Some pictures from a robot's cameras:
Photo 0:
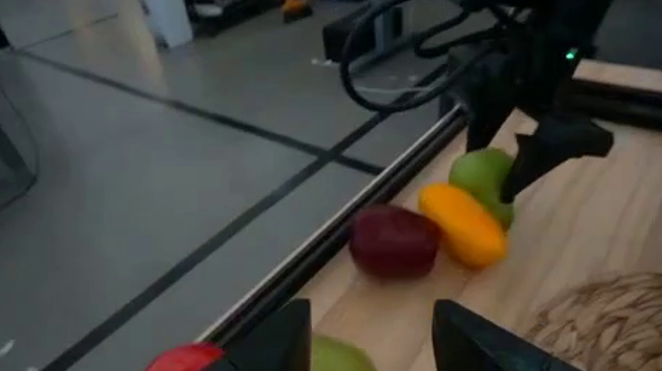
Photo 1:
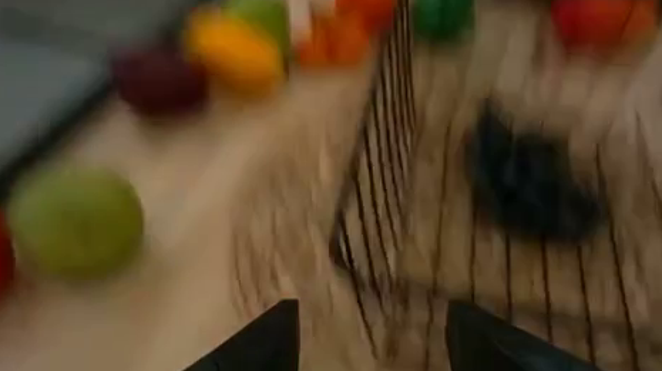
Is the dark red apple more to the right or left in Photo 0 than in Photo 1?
Right.
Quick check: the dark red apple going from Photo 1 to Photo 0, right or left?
Right.
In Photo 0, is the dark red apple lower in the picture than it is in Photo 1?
Yes.
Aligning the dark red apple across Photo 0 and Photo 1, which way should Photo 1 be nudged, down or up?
Down.
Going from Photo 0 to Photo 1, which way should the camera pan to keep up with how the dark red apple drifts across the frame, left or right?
Left.
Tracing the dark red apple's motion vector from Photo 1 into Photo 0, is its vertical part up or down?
Down.
